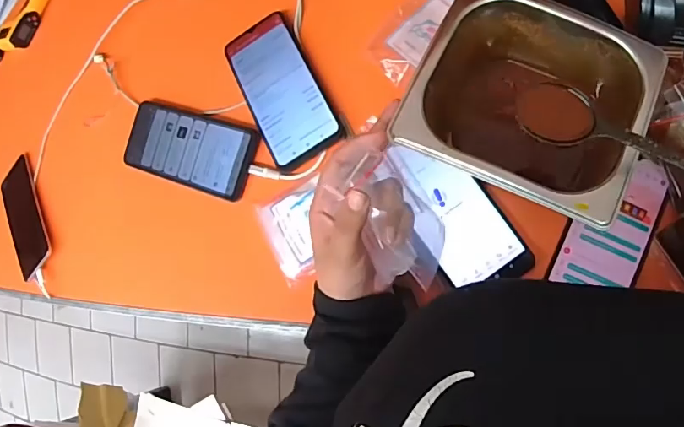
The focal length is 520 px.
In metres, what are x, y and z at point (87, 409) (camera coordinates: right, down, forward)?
(-0.516, 0.362, 0.878)

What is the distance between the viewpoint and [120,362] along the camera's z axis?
146.0cm

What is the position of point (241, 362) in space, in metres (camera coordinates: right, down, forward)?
(-0.286, 0.397, 1.364)

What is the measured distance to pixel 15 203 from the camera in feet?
1.960

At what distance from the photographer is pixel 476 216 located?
0.446 metres

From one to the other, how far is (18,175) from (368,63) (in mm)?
492

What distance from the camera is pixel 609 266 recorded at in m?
0.400

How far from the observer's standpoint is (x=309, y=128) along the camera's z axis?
0.487 metres

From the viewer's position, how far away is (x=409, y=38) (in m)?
0.483

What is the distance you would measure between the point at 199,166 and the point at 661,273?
459 mm

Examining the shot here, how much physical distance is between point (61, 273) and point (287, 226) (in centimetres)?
30.8

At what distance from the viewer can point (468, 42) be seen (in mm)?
391

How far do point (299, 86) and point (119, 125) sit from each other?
0.224 m

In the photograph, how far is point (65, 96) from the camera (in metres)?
0.594

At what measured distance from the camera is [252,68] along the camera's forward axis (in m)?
0.516

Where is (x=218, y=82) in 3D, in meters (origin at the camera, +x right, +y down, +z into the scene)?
(-0.133, -0.136, 0.524)
